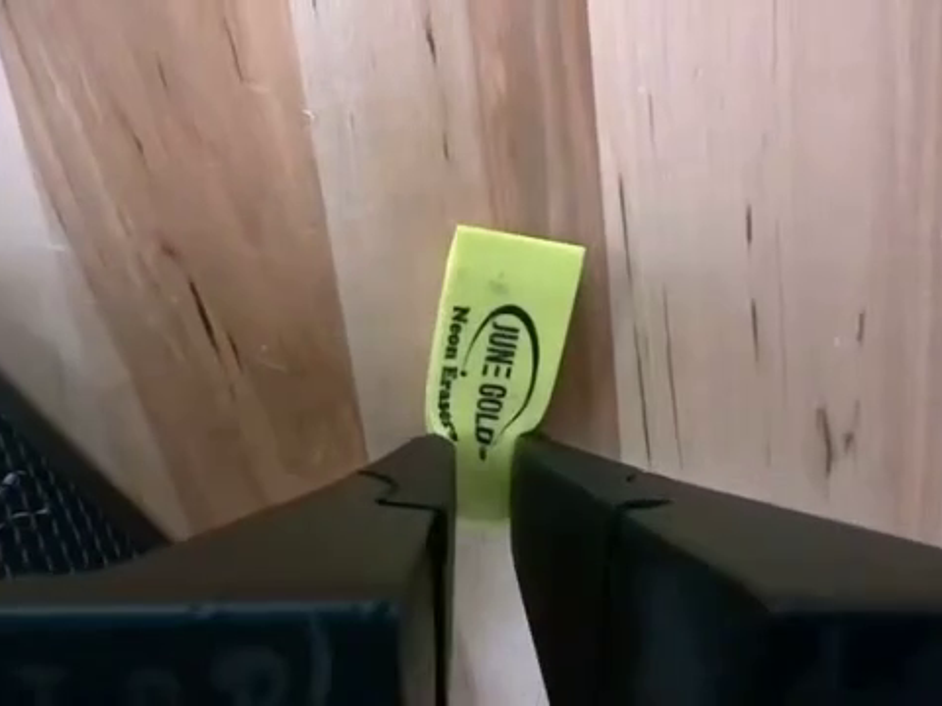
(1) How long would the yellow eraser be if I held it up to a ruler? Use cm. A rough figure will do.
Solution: 5 cm.
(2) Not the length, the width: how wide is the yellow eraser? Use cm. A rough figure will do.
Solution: 2 cm.
